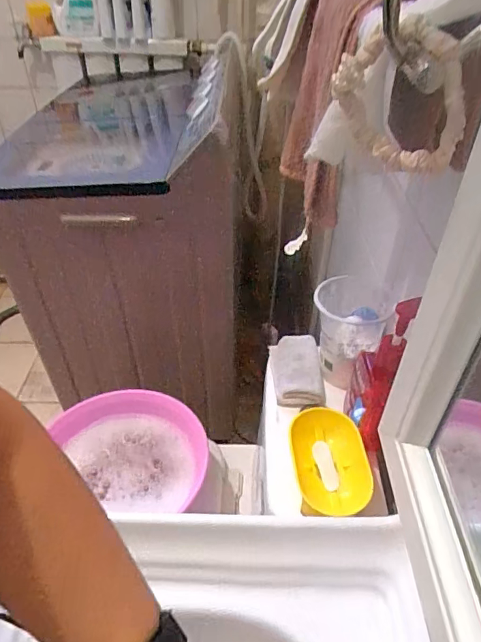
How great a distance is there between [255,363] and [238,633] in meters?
1.053

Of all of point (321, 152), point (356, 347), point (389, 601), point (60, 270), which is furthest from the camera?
point (60, 270)

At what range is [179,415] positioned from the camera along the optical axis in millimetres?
945

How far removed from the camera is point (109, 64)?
2.023 meters

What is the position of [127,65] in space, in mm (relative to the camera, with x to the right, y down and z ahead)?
(-458, -1039, 1888)

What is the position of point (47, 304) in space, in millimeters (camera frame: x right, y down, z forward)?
(-512, -44, 1232)

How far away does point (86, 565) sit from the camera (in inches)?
11.12

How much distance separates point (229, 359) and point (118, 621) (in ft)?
4.075

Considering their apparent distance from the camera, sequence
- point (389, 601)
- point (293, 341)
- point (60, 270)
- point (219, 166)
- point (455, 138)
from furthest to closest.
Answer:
point (60, 270), point (219, 166), point (293, 341), point (389, 601), point (455, 138)

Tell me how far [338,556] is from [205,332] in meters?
0.987

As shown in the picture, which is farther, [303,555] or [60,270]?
[60,270]

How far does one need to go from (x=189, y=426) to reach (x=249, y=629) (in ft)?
1.552

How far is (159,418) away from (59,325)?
0.510 meters

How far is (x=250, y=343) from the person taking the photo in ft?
4.841

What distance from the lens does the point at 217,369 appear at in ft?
5.145

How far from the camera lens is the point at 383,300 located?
2.518 feet

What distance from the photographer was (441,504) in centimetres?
24.3

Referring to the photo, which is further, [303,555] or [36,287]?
[36,287]

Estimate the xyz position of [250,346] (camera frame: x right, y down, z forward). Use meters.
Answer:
(0.031, 0.081, 1.476)

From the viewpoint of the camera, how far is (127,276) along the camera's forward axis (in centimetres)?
124.5

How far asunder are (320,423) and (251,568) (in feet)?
0.675

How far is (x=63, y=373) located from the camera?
4.492ft

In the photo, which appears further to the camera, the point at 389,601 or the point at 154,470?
the point at 154,470
